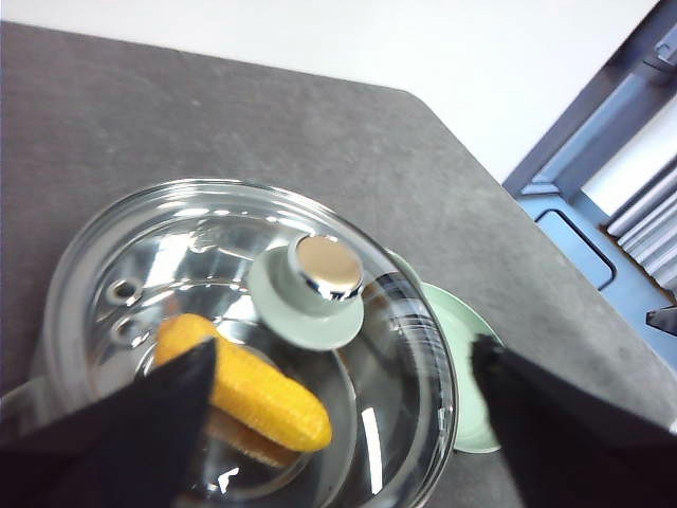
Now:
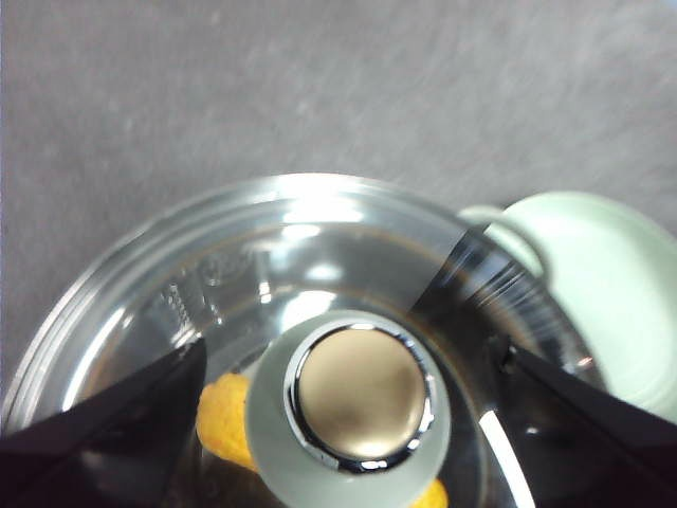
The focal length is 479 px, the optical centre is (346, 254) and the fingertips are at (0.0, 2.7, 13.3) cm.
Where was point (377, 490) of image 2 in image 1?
[320, 326]
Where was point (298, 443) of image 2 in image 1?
[290, 274]
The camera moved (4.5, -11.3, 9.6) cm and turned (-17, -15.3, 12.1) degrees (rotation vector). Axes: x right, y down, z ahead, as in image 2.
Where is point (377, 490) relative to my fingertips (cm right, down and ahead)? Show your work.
Match in image 1: (320, 326)
Lens distortion: small
Corrected for the turn = (320, 326) rotated by (17, 15.3, -12.1) degrees = (450, 173)
Parallax in y = 173 − 490 = -317 px
Pixels from centre = 173 − 254 = -81 px
Depth = (focal length × move down − pixels from centre × move ahead) / parallax = (479 × (-11.3) − (-81) × 9.6) / (-317) = (-5412.7 − (-777.6)) / (-317) = -4635.1 / (-317) = 14.6 cm
Right of the camera = (x − centre x) × depth / focal length = (377 − 346) × 14.6 / 479 = 0.9 cm
Down from the camera = (y − centre y) × depth / focal length = (490 − 254) × 14.6 / 479 = 7.2 cm
From the fingertips = (right, down, depth) − fingertips = (0.9, 7.2, 14.6) − (0.0, 2.7, 13.3) = (0.9, 4.5, 1.3) cm
Between the fingers? no
